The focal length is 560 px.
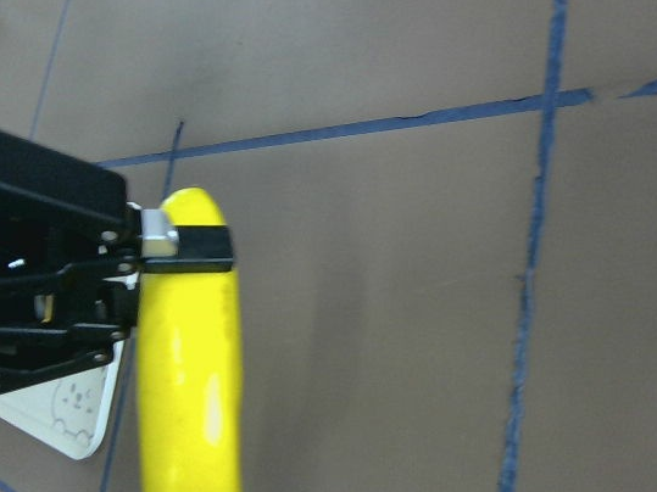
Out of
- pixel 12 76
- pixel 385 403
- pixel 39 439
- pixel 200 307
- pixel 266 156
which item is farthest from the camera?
pixel 12 76

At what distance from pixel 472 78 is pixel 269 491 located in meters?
0.330

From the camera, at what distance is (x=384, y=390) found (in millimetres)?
373

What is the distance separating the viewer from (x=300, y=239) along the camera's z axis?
453mm

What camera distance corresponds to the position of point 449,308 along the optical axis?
354 mm

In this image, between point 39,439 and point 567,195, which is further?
point 39,439

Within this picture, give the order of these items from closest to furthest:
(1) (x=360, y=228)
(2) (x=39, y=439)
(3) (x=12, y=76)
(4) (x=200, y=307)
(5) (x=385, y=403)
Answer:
(4) (x=200, y=307) < (5) (x=385, y=403) < (1) (x=360, y=228) < (2) (x=39, y=439) < (3) (x=12, y=76)

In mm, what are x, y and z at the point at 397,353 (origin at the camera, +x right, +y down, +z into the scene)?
(46, 71, 372)

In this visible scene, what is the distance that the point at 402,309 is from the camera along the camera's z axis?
0.377m

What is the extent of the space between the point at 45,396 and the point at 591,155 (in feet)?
2.082

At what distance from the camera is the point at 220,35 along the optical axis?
0.594 m

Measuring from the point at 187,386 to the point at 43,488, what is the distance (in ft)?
1.610

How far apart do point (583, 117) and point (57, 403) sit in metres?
0.609

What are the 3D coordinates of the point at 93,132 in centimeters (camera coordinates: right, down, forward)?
(-30.5, -14.8, 74.2)

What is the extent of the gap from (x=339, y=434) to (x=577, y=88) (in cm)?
27.1

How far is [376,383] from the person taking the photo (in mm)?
379

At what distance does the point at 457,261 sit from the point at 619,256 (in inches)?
3.78

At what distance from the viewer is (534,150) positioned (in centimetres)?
33.8

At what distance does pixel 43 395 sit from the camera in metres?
0.672

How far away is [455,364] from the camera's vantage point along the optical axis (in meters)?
0.344

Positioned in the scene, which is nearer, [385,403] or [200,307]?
[200,307]

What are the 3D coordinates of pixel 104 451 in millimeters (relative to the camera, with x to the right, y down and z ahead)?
(-222, 204, 570)

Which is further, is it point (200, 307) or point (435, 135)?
point (435, 135)
